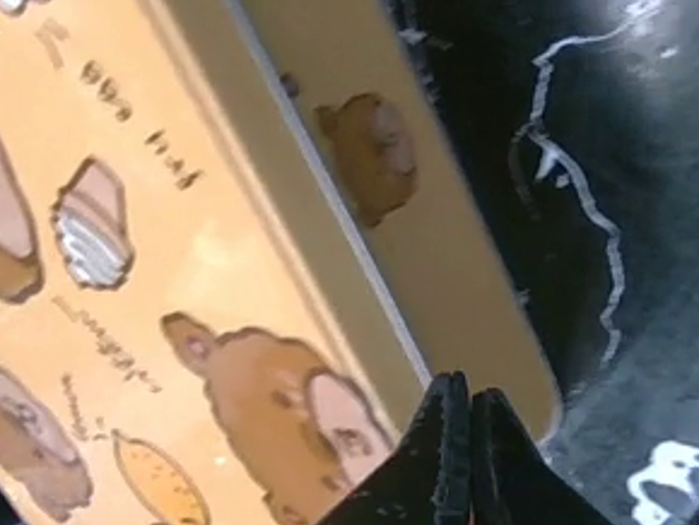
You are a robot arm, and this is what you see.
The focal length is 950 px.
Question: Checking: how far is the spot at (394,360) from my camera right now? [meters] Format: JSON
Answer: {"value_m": 0.171}

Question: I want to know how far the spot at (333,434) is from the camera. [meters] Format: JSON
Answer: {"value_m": 0.181}

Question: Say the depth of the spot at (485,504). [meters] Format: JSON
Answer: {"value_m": 0.092}

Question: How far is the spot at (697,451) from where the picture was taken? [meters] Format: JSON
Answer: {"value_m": 0.204}

